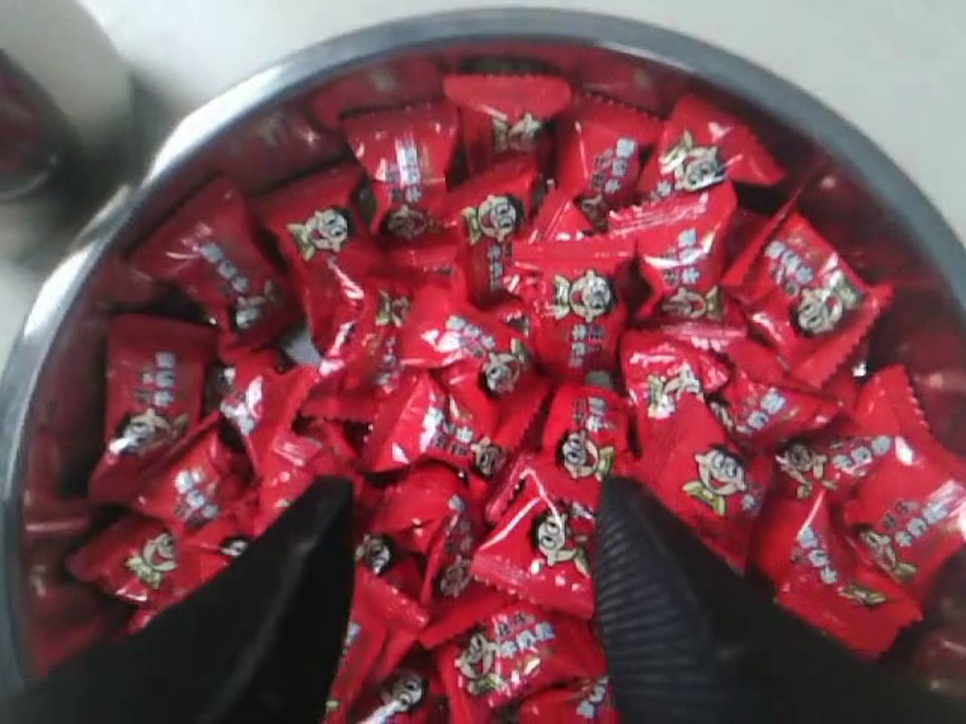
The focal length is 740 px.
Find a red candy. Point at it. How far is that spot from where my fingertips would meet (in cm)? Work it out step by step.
Where the fingertips would meet: pixel (477, 528), depth ≈ 12.0 cm
Red candy: pixel (504, 109), depth ≈ 17.6 cm
Forward = object depth − fingertip depth = 17.6 − 12.0 = 5.6 cm
Right of the fingertips ≈ 0.6 cm
Down from the fingertips ≈ -8.4 cm
Total distance = √(forward² + right² + down²) = √(5.6² + 0.6² + (-8.4)²) = 10.1 cm
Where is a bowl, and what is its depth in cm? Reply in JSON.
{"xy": [252, 134], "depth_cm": 17.4}
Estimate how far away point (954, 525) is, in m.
0.16
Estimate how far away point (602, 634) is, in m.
0.11
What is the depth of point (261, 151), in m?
0.18
